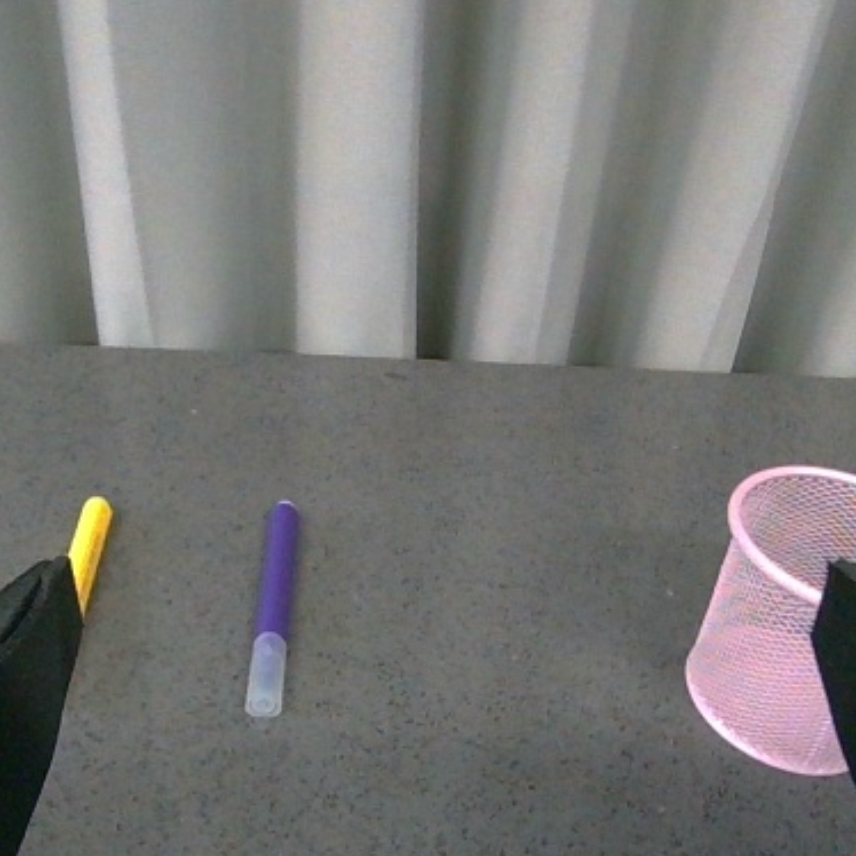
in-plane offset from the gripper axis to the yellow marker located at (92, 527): 14.5 centimeters left, 22.3 centimeters down
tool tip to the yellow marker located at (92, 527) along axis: 30.2 centimeters
